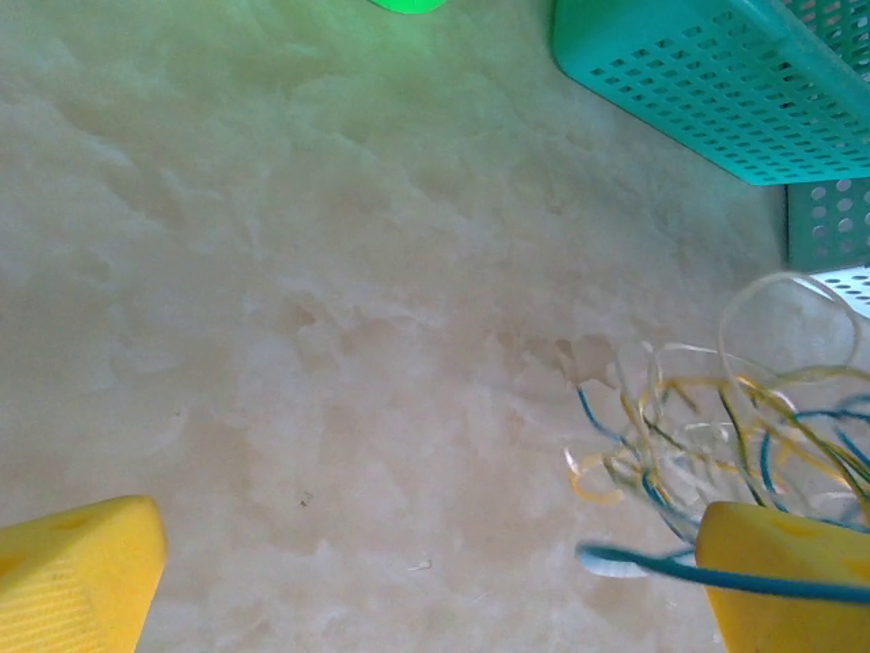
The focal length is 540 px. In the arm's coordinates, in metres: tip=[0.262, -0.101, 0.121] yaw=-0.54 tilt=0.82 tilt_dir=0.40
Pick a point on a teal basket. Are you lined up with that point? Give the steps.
Teal basket: at (756, 82)
Going straight down, the gripper lands at: (262, 475)
Error right in the picture ≈ 0.191 m
Error up in the picture ≈ 0.173 m
Picture right, in the arm's axes = (cos(yaw), sin(yaw)) = (cos(-0.54), sin(-0.54)) = (0.858, -0.514)
Picture up, in the arm's axes = (-sin(yaw), cos(yaw)) = (0.514, 0.858)
Move = error right × picture right + error up × picture up = 0.191 × (0.858, -0.514) + 0.173 × (0.514, 0.858) = (0.253, 0.050) m
New position = tip + move = (0.262, -0.101) + (0.253, 0.050) = (0.515, -0.051) m
Length of the move = √(0.253² + 0.050²) = 0.258 m
Lined up (within 0.02 m)? 0.258 ≥ 0.02, so no
